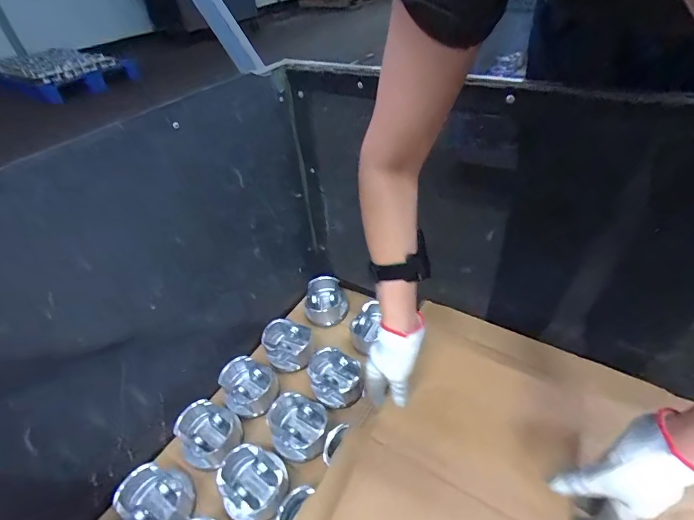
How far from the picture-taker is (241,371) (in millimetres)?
675

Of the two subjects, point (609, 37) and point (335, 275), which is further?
point (335, 275)

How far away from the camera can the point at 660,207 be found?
0.52 m

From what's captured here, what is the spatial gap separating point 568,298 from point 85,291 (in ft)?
2.33

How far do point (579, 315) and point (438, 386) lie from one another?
276 millimetres

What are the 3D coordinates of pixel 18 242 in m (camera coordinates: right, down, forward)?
(-0.346, -0.019, 0.385)

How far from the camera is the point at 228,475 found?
541mm

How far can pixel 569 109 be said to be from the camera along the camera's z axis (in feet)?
1.91

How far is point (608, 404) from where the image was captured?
540 millimetres

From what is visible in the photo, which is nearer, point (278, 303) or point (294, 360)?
point (294, 360)

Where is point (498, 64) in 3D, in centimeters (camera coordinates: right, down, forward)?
(17.5, -22.7, 42.1)

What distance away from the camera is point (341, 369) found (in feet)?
2.15

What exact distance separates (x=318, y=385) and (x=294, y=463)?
0.12 m

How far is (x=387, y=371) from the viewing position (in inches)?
18.42

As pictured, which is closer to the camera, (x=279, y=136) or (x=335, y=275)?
(x=279, y=136)

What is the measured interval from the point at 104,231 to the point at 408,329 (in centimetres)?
39.8

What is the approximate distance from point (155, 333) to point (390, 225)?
0.39 metres

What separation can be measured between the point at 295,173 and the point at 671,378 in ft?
2.26

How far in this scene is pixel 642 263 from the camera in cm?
54.6

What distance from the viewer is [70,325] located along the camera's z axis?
0.46m

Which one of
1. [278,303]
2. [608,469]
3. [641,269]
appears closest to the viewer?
[608,469]

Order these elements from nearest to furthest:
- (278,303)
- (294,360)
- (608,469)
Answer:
(608,469), (294,360), (278,303)

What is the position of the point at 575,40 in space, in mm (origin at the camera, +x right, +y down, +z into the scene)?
(253, -244, 403)
